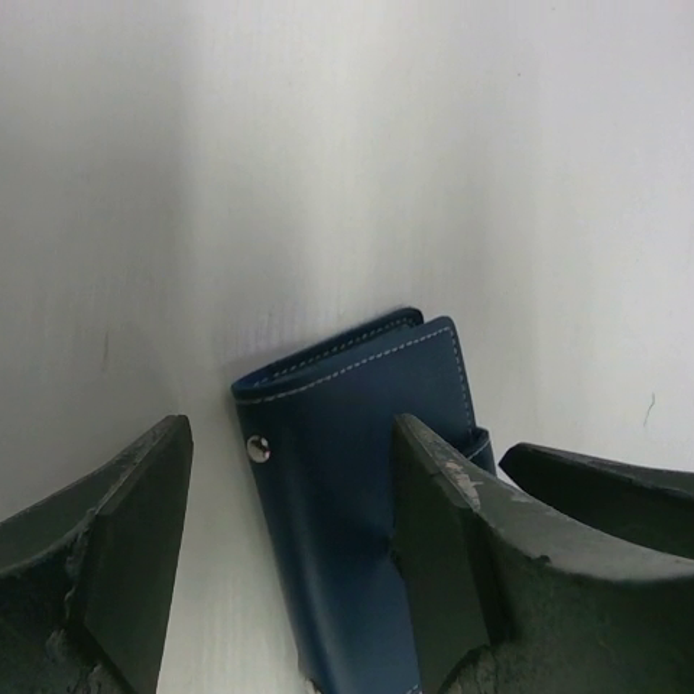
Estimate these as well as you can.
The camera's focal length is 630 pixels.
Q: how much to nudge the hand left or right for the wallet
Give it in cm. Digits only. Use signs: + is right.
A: +0.9
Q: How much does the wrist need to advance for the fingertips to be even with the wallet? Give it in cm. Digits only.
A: 1.1
